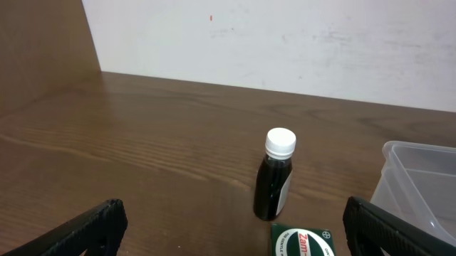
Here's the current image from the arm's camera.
Input: Compare the container at column 415, row 191 and the dark bottle: which one is closer to the gripper's fingertips?
Output: dark bottle
Input: one word, left or right: which side of the container at column 415, row 191 is the green Zam-Buk box at column 295, row 242 on in the picture?
Output: left
Input: In this photo, would you say the green Zam-Buk box at column 295, row 242 is down or up from the dark bottle?
Output: down
